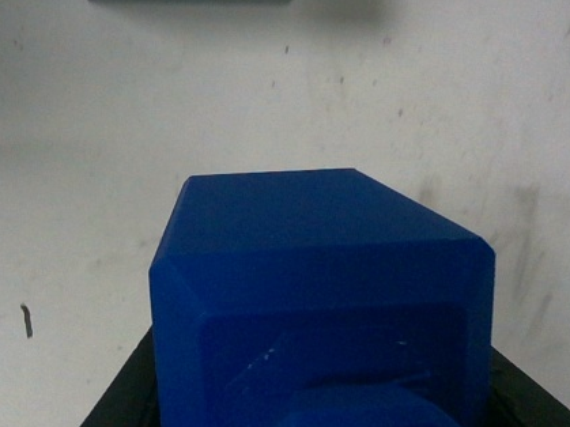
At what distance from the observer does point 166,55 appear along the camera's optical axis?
0.233m

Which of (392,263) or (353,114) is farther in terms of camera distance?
(353,114)

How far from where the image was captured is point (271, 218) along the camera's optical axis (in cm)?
8.6

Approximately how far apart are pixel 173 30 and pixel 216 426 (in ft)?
0.661

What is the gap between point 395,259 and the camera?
69 mm

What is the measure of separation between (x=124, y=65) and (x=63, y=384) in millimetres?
144

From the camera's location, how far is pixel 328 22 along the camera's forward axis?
25.0 centimetres

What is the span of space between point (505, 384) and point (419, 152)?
0.195m

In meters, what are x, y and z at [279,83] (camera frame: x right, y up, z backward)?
(-0.003, 0.059, -0.247)

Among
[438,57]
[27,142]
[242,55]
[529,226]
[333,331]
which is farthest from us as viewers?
[529,226]

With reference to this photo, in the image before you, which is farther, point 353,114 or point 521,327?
point 521,327

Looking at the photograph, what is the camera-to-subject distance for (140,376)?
8.0 centimetres

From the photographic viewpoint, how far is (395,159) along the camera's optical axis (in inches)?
10.37

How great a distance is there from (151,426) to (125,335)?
0.179 m

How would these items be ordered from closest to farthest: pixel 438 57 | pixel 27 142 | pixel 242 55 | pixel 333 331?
pixel 333 331
pixel 27 142
pixel 242 55
pixel 438 57

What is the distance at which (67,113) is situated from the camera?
224 millimetres

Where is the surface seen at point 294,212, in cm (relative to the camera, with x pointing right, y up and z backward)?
(0.1, 0.0, -9.0)

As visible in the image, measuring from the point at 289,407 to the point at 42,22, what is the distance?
211 millimetres

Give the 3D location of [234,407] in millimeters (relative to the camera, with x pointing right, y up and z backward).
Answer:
(-6, -24, -66)

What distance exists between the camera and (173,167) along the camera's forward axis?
23.8 cm

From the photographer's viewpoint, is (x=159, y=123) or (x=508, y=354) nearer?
(x=159, y=123)

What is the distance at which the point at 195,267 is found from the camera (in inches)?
2.58

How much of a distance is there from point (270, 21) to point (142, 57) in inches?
2.36
